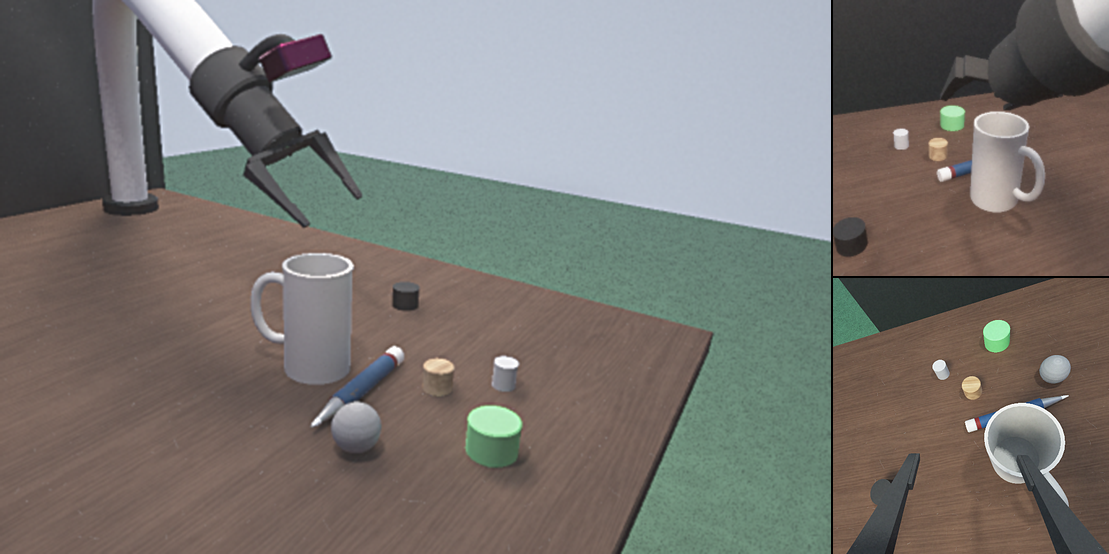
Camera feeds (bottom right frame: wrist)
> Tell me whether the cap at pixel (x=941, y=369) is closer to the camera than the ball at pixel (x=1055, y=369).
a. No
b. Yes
a
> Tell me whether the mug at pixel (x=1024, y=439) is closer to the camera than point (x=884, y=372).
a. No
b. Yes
b
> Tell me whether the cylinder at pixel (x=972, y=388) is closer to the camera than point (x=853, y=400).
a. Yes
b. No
a
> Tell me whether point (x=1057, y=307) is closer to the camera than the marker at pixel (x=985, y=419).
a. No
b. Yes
a
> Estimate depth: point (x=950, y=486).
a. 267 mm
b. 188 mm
a
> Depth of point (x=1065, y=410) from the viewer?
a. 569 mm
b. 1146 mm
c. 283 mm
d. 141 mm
c
